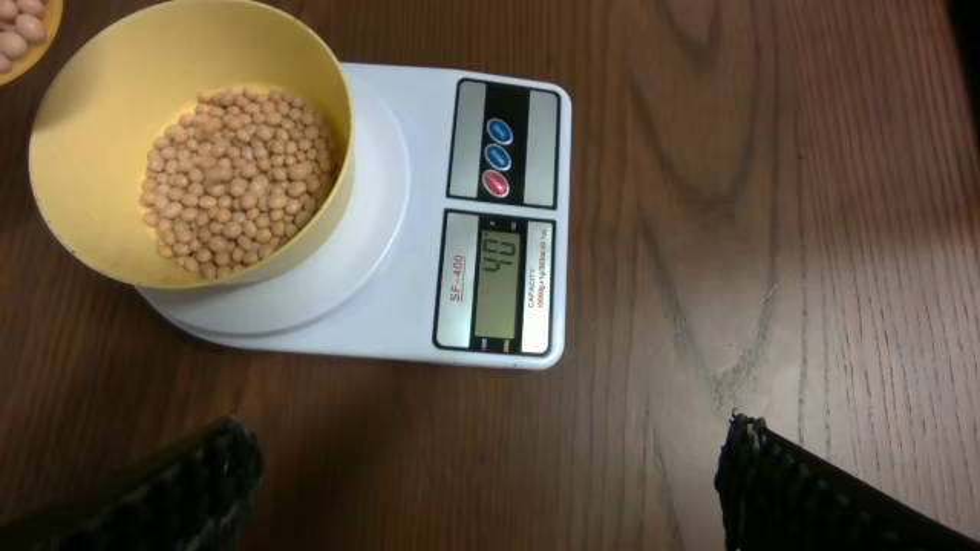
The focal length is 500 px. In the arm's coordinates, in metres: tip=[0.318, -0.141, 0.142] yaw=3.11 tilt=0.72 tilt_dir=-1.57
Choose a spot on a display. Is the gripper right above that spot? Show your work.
Display: pixel (498, 264)
Spot straight below the gripper: (498, 426)
Offset right in the image: about 0.000 m
Offset up in the image: about 0.076 m
Image right, in the arm's axes = (cos(yaw), sin(yaw)) = (cos(3.11), sin(3.11)) = (-1.000, 0.032)
Image up, in the arm's axes = (-sin(yaw), cos(yaw)) = (-0.032, -1.000)
Move = offset right * image right + offset up * image up = 0.000 * (-1.000, 0.032) + 0.076 * (-0.032, -1.000) = (-0.002, -0.076) m
Target = tip + move = (0.318, -0.141) + (-0.002, -0.076) = (0.316, -0.217) m
Length of the move = sqrt((-0.002)^2 + (-0.076)^2) = 0.076 m
Lined up (within 0.02 m)? 0.076 >= 0.02, so no
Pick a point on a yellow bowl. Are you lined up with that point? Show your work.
Yellow bowl: pixel (92, 138)
Spot straight below the gripper: (498, 426)
Offset right in the image: about -0.165 m
Offset up in the image: about 0.112 m
Image right, in the arm's axes = (cos(yaw), sin(yaw)) = (cos(3.11), sin(3.11)) = (-1.000, 0.032)
Image up, in the arm's axes = (-sin(yaw), cos(yaw)) = (-0.032, -1.000)
Move = offset right * image right + offset up * image up = -0.165 * (-1.000, 0.032) + 0.112 * (-0.032, -1.000) = (0.161, -0.117) m
Target = tip + move = (0.318, -0.141) + (0.161, -0.117) = (0.479, -0.258) m
Length of the move = sqrt(0.161^2 + (-0.117)^2) = 0.199 m
Lined up (within 0.02 m)? 0.199 >= 0.02, so no
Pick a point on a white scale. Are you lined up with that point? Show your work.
White scale: pixel (506, 169)
Spot straight below the gripper: (498, 426)
Offset right in the image: about 0.003 m
Offset up in the image: about 0.126 m
Image right, in the arm's axes = (cos(yaw), sin(yaw)) = (cos(3.11), sin(3.11)) = (-1.000, 0.032)
Image up, in the arm's axes = (-sin(yaw), cos(yaw)) = (-0.032, -1.000)
Move = offset right * image right + offset up * image up = 0.003 * (-1.000, 0.032) + 0.126 * (-0.032, -1.000) = (-0.007, -0.126) m
Target = tip + move = (0.318, -0.141) + (-0.007, -0.126) = (0.311, -0.267) m
Length of the move = sqrt((-0.007)^2 + (-0.126)^2) = 0.126 m
Lined up (within 0.02 m)? 0.126 >= 0.02, so no
